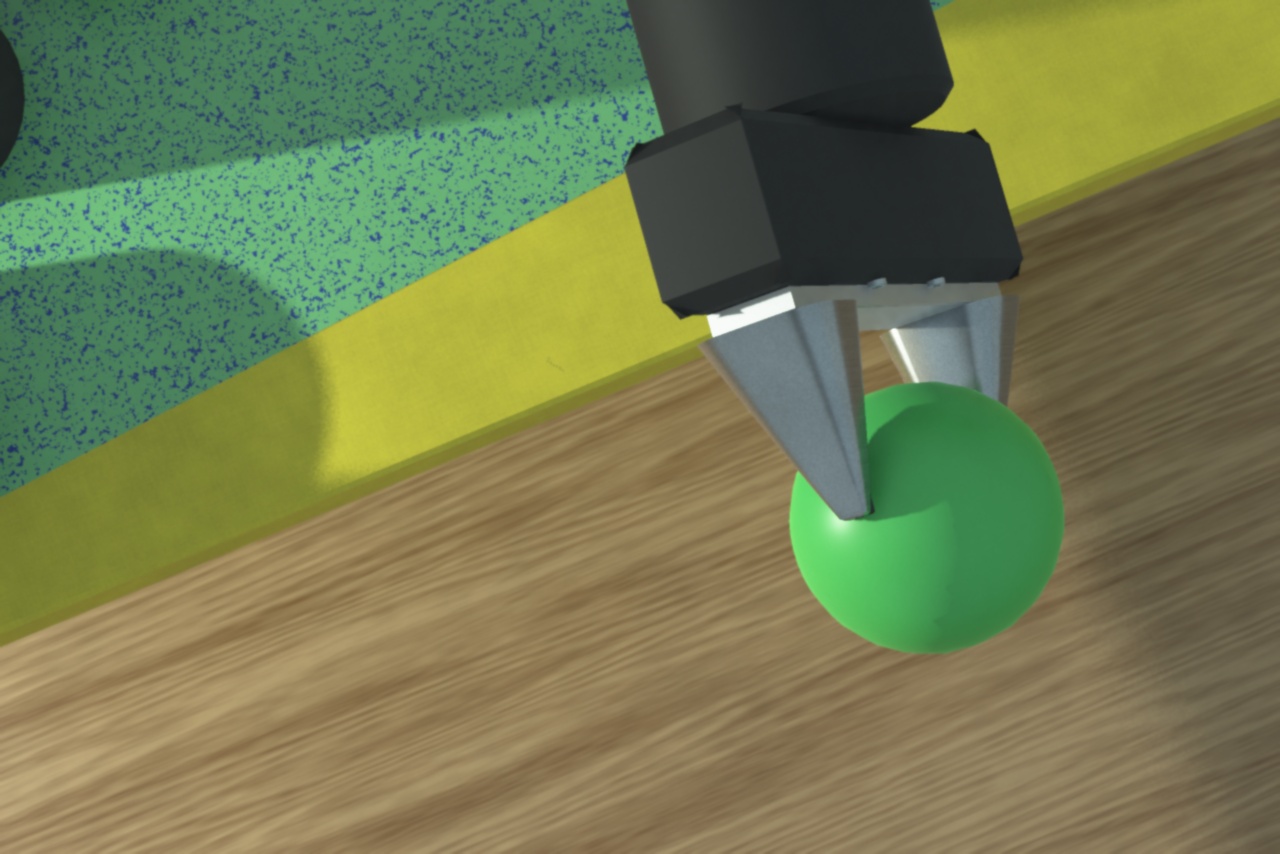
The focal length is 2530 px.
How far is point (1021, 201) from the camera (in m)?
0.921
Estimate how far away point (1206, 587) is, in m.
1.556
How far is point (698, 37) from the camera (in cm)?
60.6
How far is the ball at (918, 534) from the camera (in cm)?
60.7
